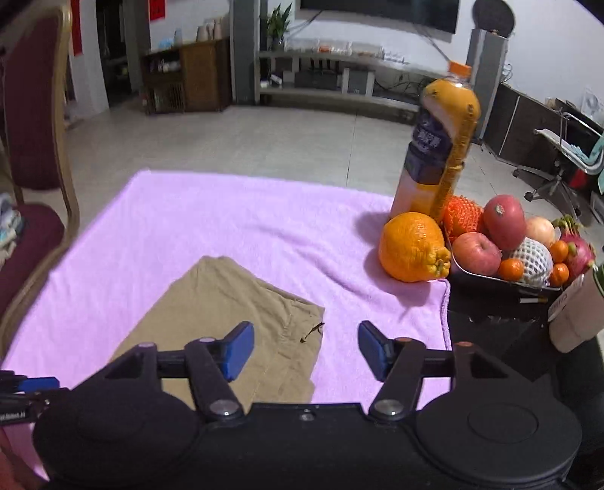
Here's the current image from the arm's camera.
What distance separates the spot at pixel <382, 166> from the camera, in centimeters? About 140.7 centimeters
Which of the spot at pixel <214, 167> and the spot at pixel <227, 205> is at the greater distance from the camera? The spot at pixel <214, 167>
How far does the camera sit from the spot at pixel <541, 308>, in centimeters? About 35.3 centimeters
